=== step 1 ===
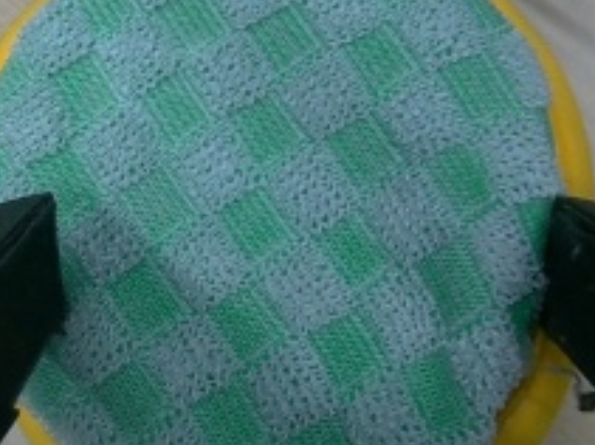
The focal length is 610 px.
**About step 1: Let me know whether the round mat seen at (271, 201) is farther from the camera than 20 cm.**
no

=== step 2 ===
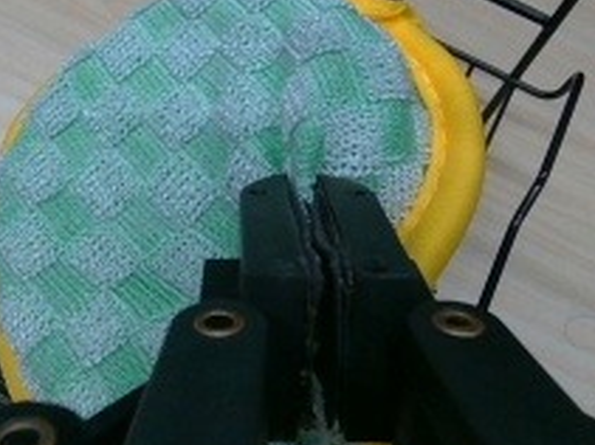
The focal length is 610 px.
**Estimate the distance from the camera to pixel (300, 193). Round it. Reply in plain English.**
The distance from the camera to pixel (300, 193) comes out to 11 cm.

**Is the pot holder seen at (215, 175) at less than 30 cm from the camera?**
yes

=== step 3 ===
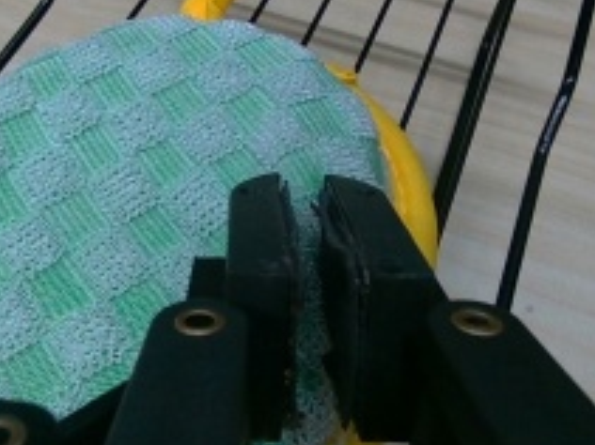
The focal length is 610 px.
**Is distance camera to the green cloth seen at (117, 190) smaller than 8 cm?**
no

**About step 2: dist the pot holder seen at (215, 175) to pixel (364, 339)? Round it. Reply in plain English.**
Between the pot holder seen at (215, 175) and pixel (364, 339), the distance is 5 cm.

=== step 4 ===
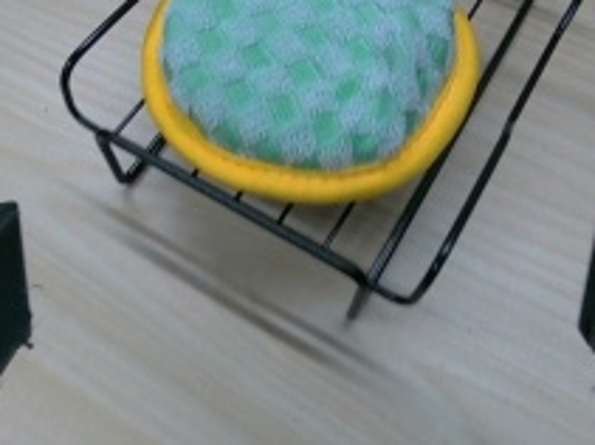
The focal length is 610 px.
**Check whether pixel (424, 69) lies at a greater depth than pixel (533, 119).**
no

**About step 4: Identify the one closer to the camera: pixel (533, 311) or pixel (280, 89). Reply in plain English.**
Measured from the camera, the closer of pixel (533, 311) and pixel (280, 89) is pixel (280, 89).

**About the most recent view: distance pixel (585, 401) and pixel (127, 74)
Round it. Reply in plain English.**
The vector from pixel (585, 401) to pixel (127, 74) has a length of 23 cm.

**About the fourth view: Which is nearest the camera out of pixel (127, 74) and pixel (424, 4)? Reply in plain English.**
Pixel (127, 74) and pixel (424, 4) differ in depth, and the closer of them is pixel (424, 4).

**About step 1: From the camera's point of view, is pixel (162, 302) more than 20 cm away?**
no

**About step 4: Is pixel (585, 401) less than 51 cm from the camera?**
yes

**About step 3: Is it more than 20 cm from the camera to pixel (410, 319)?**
no

